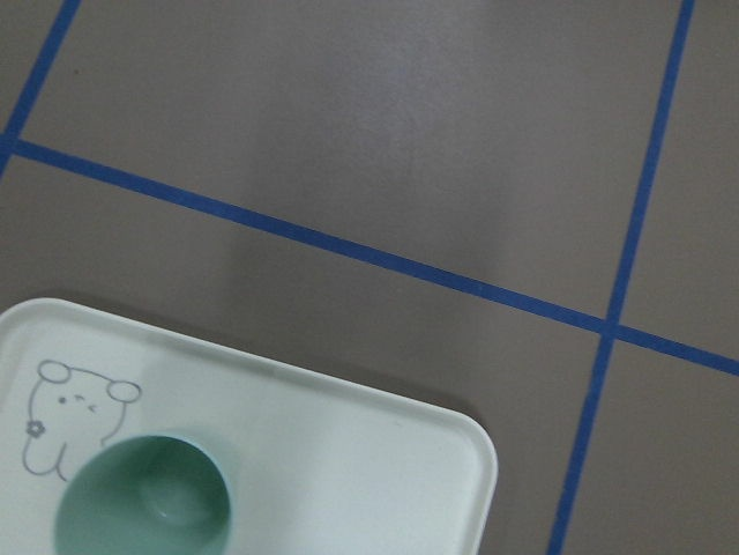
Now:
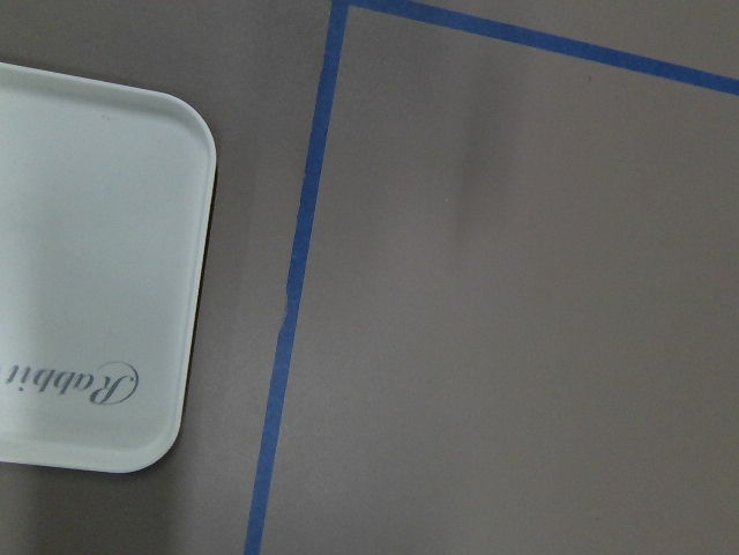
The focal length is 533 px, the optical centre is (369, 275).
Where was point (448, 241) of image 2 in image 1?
out of view
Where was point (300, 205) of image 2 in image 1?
[557, 519]
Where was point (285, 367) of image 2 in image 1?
out of view
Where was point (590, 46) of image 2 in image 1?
out of view
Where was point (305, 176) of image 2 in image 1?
[563, 491]
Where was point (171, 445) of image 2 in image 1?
out of view
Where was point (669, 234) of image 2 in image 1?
out of view
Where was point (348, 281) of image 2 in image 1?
out of view
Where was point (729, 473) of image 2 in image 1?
out of view
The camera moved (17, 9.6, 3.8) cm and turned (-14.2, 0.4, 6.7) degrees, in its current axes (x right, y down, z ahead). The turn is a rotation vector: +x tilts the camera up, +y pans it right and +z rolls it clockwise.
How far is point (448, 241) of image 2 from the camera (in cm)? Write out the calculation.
Same point in image 1: out of view, so can't triangulate
Estimated depth ≈ 34.0 cm
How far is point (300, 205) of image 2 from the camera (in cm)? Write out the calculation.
Same point in image 1: (557, 519)
Lens distortion: small
With the camera's turn undone = (557, 519) rotated by (14.2, -0.4, -6.7) degrees = (557, 352)
Parallax in x = 557 − 300 = 257 px
Pixels from centre = 557 − 369 = 188 px
Depth = (focal length × move right − pixels from centre × move ahead) / parallax = (533 × 17 − 188 × 3.8) / 257 = (9061 − 714.4) / 257 = 8346.6 / 257 = 32.5 cm
